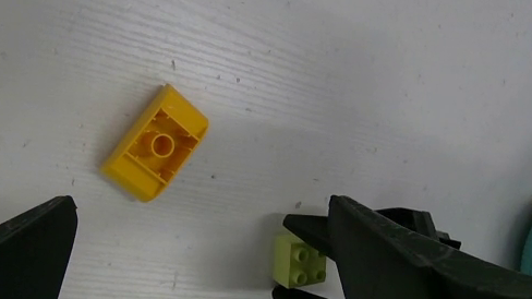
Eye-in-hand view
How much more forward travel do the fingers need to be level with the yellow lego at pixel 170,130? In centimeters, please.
8

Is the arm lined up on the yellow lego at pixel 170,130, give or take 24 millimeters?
Nope

